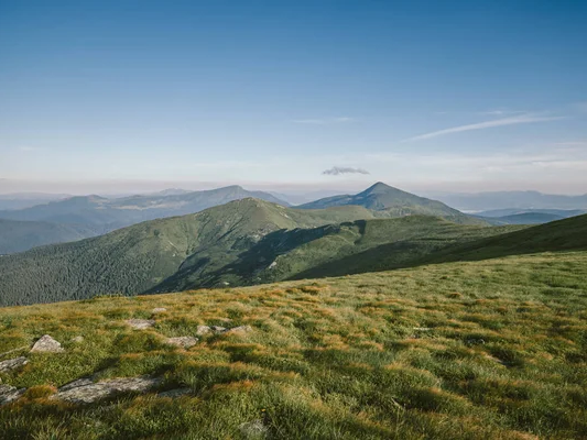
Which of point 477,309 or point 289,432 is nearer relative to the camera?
point 289,432

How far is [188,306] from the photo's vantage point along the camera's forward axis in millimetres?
18744

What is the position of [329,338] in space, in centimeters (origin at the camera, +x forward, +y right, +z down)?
(1295, 154, 509)

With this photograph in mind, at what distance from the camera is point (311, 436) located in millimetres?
5192

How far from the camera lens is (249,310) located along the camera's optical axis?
17.3 metres

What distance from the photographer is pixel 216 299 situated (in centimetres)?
2122

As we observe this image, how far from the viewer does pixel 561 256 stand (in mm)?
38731

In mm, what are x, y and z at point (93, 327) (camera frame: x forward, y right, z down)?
(14118, -9389, 5059)

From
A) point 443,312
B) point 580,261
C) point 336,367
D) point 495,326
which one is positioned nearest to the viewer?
point 336,367

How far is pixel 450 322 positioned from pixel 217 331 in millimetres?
11889

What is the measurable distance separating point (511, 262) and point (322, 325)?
1363 inches

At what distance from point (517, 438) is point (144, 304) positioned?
65.6 feet

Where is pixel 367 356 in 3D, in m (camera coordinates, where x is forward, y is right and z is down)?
(9.74, 2.36, 4.43)

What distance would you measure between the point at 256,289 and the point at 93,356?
19306 mm

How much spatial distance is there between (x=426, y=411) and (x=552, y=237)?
7081 centimetres

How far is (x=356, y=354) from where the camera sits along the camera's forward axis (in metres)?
9.96

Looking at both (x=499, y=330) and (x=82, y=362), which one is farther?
(x=499, y=330)

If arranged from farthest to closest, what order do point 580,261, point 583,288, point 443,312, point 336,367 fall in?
point 580,261 > point 583,288 > point 443,312 > point 336,367

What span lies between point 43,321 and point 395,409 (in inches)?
659

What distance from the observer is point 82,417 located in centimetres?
577

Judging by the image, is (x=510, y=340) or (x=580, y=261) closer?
(x=510, y=340)

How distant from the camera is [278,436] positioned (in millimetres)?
5419

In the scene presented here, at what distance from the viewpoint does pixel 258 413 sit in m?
6.04
